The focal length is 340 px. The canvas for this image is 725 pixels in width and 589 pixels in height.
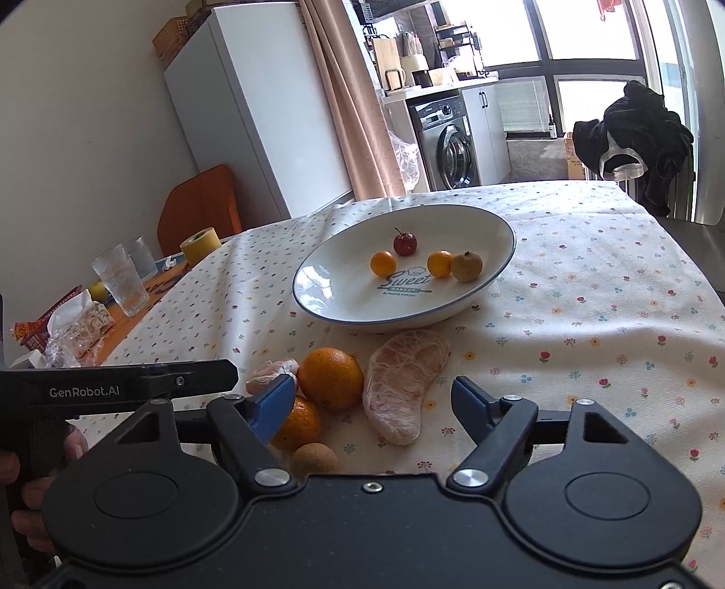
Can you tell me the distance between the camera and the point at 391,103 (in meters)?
1.420

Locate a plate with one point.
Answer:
(345, 313)

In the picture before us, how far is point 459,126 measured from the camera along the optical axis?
177.8 cm

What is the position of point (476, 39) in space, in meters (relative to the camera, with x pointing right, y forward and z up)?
(0.799, 1.940, 2.001)

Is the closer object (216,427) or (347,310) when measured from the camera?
(216,427)

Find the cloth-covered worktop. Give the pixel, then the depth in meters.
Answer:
[589, 281], 0.239 meters

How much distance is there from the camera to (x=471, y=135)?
75.11 inches

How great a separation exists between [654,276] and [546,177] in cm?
263.8

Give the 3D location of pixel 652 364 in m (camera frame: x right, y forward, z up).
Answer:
(0.178, 0.156, -0.041)

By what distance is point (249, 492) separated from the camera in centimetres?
5.2

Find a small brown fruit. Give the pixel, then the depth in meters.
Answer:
(315, 458), 0.159 meters

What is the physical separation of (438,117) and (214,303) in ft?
5.435

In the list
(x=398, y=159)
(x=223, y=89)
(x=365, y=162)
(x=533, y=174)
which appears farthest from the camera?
(x=533, y=174)

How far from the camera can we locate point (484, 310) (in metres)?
0.255

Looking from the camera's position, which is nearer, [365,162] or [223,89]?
[223,89]

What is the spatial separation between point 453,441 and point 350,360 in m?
0.081

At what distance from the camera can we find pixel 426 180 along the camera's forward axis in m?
1.608

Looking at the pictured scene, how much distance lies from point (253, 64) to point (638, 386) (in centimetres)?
120.3

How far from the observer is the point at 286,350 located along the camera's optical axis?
0.941ft

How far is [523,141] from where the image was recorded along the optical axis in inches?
91.11
